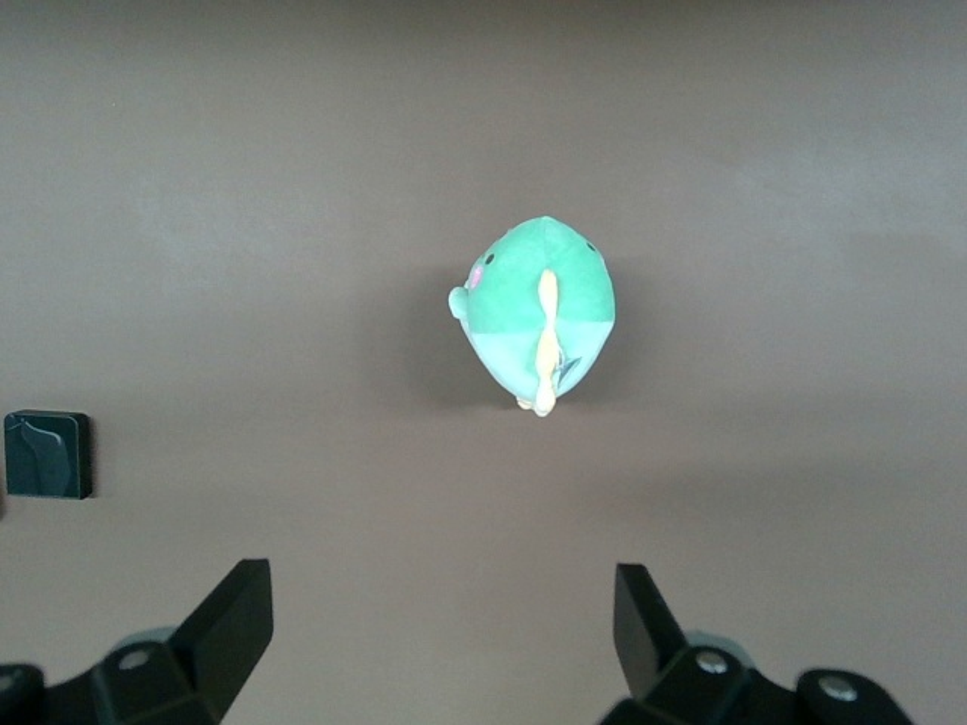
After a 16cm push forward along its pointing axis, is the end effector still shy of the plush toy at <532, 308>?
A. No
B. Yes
B
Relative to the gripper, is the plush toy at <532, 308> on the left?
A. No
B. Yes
A
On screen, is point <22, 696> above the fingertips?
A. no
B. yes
A
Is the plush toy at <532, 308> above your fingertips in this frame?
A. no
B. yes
B
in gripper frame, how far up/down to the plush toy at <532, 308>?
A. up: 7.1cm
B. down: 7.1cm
A
